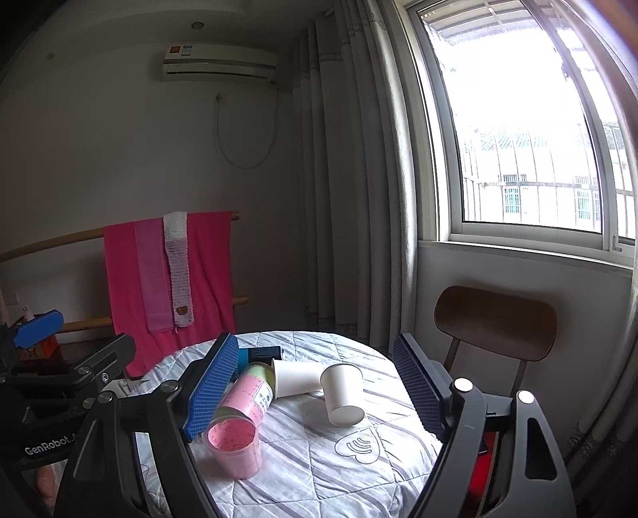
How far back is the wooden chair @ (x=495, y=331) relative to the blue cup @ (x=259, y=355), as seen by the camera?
5.9 inches
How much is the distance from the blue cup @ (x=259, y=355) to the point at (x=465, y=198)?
38.4 inches
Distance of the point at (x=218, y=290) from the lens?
48.0 inches
